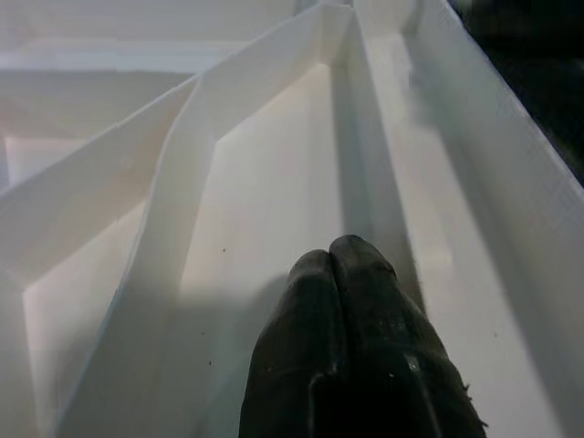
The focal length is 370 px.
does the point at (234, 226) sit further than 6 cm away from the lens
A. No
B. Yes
B
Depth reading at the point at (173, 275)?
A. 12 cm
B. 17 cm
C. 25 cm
A
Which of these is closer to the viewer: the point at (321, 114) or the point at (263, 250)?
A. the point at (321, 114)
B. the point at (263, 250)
B
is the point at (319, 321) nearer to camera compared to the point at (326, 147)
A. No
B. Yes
B
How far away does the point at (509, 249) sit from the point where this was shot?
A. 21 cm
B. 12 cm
B
